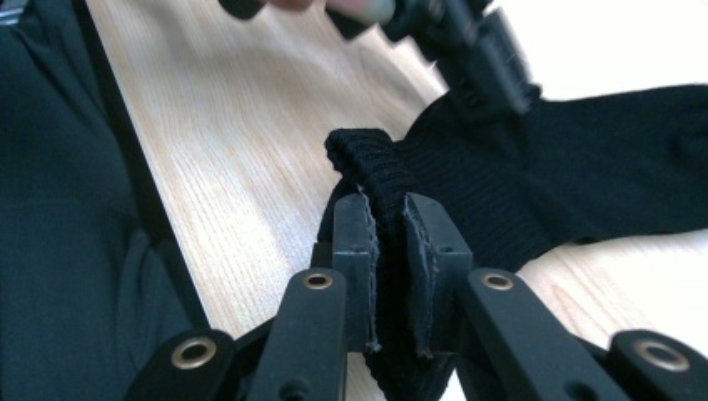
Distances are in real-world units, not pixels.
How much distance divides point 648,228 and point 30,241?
328 mm

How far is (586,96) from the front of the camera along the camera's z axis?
0.718ft

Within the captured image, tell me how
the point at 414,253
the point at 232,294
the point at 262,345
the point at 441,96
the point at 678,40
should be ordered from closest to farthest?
the point at 262,345 < the point at 414,253 < the point at 232,294 < the point at 441,96 < the point at 678,40

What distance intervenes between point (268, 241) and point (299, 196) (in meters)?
0.026

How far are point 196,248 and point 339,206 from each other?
79mm

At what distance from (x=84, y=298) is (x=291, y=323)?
19.5cm

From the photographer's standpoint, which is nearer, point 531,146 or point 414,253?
point 414,253

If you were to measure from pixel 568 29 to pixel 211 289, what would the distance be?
0.277m

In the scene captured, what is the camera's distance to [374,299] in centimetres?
8.2

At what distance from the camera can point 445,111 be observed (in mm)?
178

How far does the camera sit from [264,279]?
0.488ft

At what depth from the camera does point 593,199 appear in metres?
0.180

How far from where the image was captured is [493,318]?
6.1 centimetres

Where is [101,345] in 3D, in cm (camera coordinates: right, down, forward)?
(-13.0, 7.5, 18.6)

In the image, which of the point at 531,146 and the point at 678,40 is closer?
the point at 531,146

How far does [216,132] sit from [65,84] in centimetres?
18.8

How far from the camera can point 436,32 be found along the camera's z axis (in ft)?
0.426

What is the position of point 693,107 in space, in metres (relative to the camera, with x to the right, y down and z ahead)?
(0.191, -0.052, 0.202)

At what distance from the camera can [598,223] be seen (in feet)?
0.562

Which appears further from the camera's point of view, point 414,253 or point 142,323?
point 142,323

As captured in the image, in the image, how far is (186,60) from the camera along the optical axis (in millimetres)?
200

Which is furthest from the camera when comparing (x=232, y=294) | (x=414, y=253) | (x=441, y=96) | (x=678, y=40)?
(x=678, y=40)

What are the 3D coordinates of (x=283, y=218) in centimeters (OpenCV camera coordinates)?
(-3.1, 0.8, 16.2)
